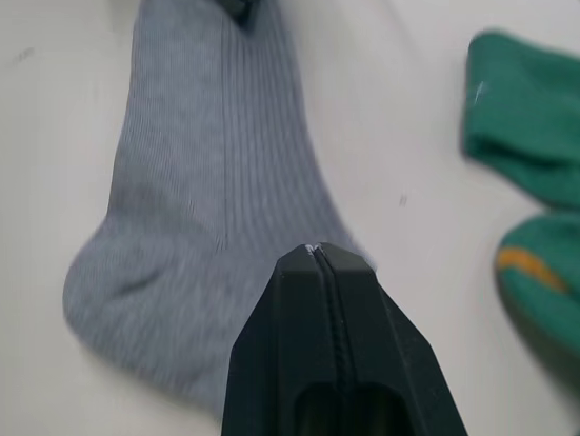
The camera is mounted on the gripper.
Judging from the image, how far is the spot at pixel (x=70, y=265) from the spot at pixel (x=93, y=274)? (in cm) Estimated: 0.9cm.
How far does the spot at pixel (x=343, y=125) lie from the point of view of this shot? (in cm) 17.7cm.
How far from the camera would you say the spot at pixel (x=357, y=288) is? (in cm) Approximately 7.2cm.
